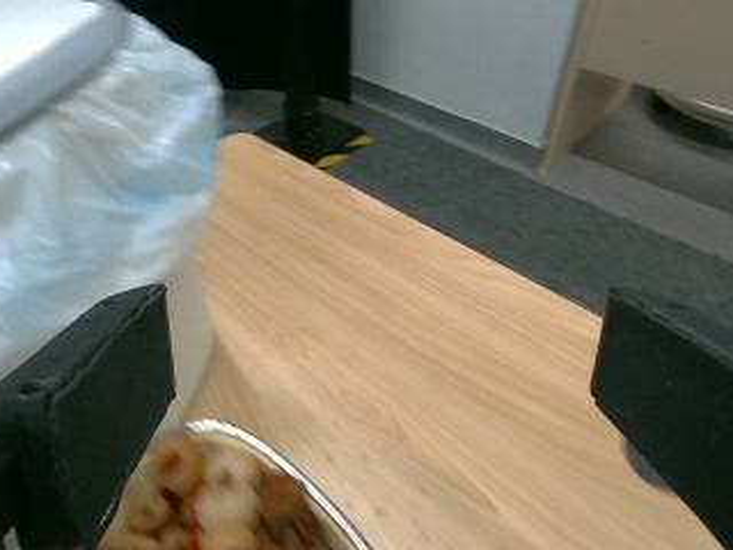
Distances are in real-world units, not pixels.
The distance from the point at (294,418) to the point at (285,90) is 1416 millimeters.
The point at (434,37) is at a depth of 1558 millimeters.
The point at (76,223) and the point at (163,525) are 121 millimeters apart.
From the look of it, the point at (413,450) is 338 millimeters from the camera.
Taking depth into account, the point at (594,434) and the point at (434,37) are 1480 millimeters apart.
